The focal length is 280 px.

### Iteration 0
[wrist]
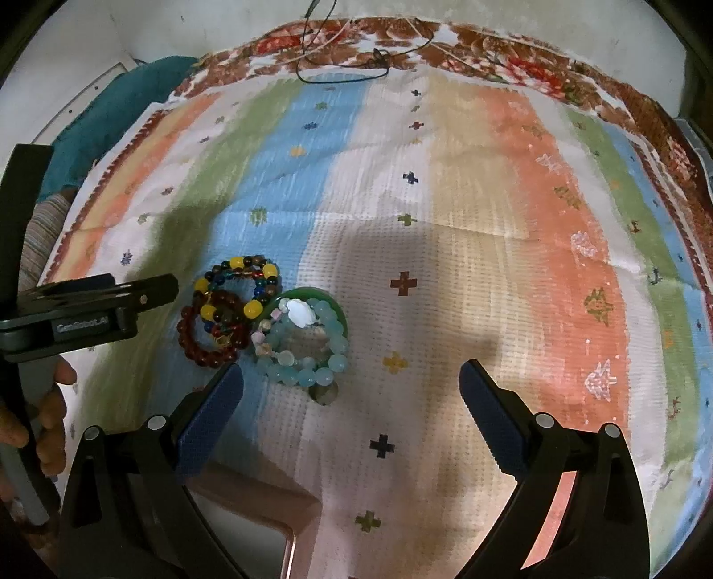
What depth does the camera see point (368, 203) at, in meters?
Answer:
0.240 m
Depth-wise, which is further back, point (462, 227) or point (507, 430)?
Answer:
point (462, 227)
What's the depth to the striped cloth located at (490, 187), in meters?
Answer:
0.241 m

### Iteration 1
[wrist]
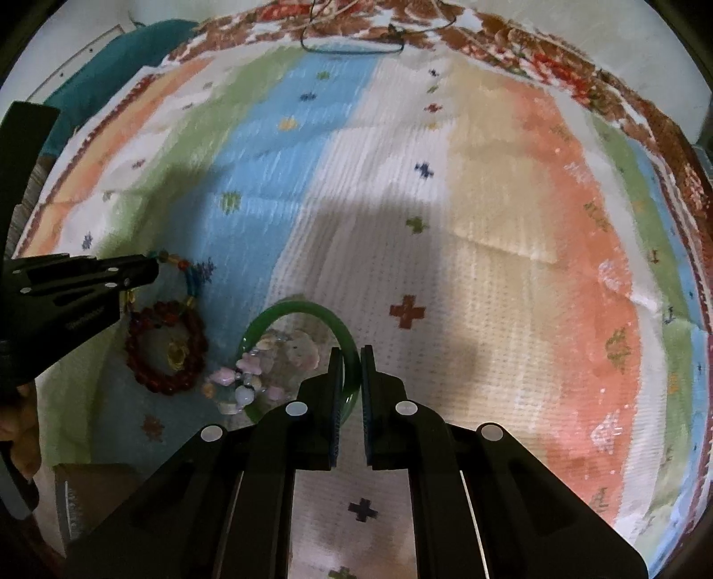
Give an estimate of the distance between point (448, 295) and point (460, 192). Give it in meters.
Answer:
0.088 m
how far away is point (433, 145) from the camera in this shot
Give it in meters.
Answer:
0.207 m
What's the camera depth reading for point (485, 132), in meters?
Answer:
0.228 m

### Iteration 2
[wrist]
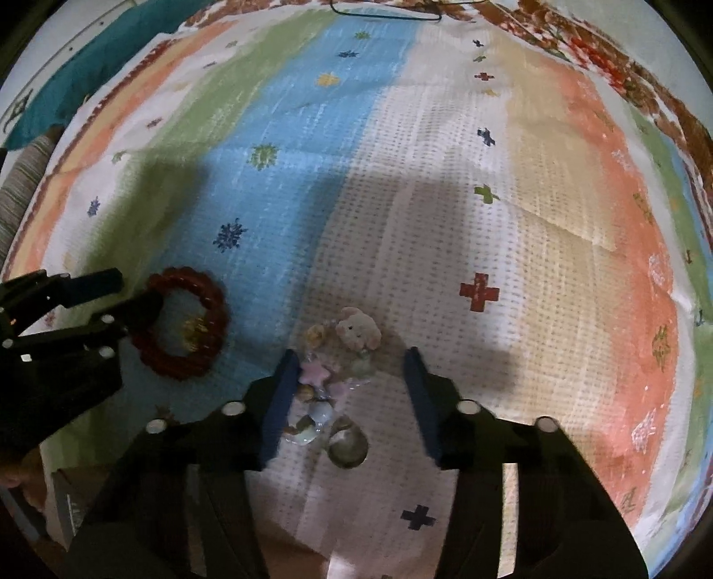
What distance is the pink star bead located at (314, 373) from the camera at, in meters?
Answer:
0.120 m
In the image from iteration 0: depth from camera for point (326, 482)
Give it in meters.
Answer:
0.147 m
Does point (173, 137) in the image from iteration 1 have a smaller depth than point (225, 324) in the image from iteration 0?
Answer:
no
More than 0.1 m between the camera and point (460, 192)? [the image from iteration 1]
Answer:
yes
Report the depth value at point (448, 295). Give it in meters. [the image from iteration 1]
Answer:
0.157 m
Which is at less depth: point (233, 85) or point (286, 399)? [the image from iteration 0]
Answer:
point (286, 399)
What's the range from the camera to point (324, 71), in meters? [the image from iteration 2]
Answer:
0.195 m
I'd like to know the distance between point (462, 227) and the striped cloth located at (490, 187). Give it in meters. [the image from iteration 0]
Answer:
0.071 m
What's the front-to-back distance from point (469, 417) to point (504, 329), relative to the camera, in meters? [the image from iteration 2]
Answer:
0.050 m
